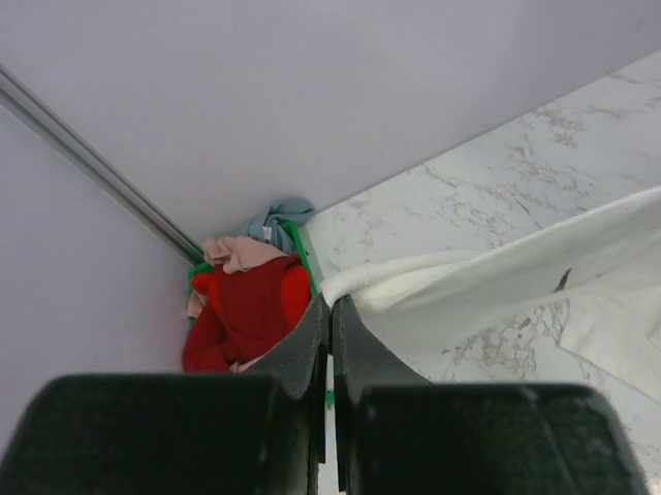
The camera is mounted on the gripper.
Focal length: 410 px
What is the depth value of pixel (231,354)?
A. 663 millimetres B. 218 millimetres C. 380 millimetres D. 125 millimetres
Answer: A.
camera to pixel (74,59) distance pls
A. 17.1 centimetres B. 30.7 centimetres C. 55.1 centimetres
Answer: C.
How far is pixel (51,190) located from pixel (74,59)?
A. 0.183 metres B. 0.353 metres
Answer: A.
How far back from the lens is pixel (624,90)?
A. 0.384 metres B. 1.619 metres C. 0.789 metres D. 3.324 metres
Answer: C.
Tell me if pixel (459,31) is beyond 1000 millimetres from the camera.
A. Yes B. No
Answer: B.
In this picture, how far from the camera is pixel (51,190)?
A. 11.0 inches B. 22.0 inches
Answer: B.
